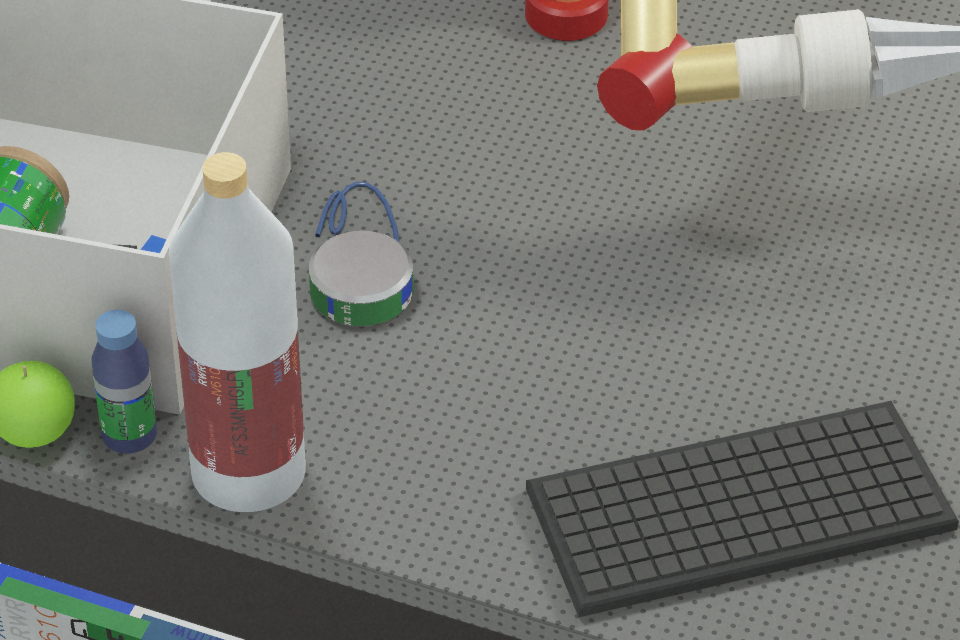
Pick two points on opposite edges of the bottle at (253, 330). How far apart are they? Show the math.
Actual size: about 8.6 cm
Opposite edges: (177, 335), (297, 328)
Size in the image = sqrt((297 - 177)^2 + (335 - 328)^2) = 120 px
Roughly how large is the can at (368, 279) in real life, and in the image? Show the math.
Actual size: about 8.3 cm
Opposite edges: (309, 279), (412, 279)
Size in the image = 412 - 309 = 103 px
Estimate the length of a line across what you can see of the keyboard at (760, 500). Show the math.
Actual size: about 30.2 cm
Opposite edges: (551, 549), (925, 462)
Size in the image = sqrt((925 - 551)^2 + (549 - 462)^2) = 384 px
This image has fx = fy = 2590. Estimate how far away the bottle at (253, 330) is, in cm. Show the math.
Distance = focal length * actual size / size in the image = 2590 * 8.6 / 120 = 185.6 cm
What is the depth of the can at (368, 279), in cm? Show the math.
Distance = focal length * actual size / size in the image = 2590 * 8.3 / 103 = 208.7 cm
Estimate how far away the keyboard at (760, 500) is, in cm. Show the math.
Distance = focal length * actual size / size in the image = 2590 * 30.2 / 384 = 203.7 cm
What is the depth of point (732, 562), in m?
1.919
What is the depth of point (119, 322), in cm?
193.9
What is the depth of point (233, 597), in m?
3.101
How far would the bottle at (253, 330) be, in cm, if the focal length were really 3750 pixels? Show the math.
Distance = focal length * actual size / size in the image = 3750 * 8.6 / 120 = 268.8 cm
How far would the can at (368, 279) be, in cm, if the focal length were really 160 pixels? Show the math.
Distance = focal length * actual size / size in the image = 160 * 8.3 / 103 = 12.9 cm
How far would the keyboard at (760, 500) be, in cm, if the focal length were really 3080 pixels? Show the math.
Distance = focal length * actual size / size in the image = 3080 * 30.2 / 384 = 242.2 cm
